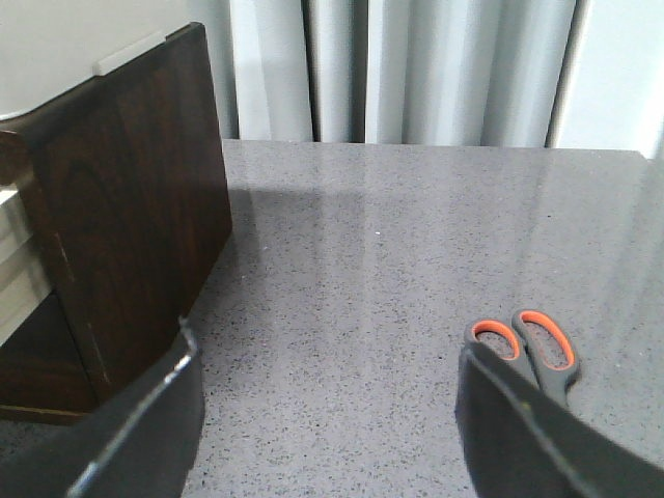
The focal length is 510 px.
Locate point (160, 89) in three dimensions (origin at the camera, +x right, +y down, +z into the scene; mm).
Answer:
(-116, -101, 354)

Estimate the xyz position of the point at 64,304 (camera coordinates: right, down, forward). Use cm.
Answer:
(-14.2, 3.6, 27.8)

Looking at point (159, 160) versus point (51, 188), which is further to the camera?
point (159, 160)

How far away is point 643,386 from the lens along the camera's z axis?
362mm

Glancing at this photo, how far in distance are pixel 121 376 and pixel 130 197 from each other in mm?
112

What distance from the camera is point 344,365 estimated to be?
15.06 inches

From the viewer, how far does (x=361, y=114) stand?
2.401ft

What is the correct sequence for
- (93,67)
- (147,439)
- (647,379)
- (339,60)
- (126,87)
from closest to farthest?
(147,439) < (93,67) < (126,87) < (647,379) < (339,60)

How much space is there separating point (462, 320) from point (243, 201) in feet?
0.964

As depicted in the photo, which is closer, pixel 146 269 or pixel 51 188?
pixel 51 188

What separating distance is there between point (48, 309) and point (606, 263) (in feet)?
1.521

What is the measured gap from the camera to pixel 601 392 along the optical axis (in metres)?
0.358

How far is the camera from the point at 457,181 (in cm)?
63.4

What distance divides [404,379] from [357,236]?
0.193 meters

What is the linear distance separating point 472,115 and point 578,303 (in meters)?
0.360

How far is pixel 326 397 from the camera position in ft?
1.174

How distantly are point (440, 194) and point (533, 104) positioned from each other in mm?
211

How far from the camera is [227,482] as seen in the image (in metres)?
0.307

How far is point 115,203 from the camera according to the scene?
30.1 cm

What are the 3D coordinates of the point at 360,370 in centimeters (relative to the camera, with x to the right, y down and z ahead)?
(2.3, 9.9, 37.8)

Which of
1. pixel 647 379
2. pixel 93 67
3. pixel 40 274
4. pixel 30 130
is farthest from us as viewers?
pixel 647 379

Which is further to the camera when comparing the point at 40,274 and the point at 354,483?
the point at 354,483

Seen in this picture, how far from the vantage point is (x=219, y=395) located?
14.16 inches
